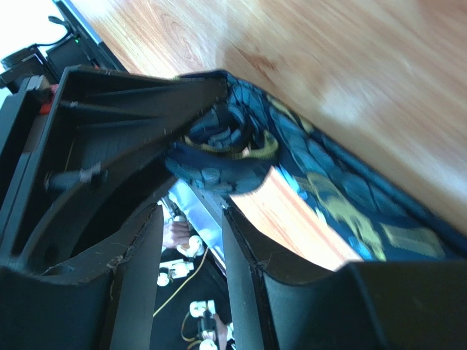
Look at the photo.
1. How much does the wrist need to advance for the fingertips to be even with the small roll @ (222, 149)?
0.8in
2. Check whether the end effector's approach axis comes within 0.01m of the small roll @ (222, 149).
no
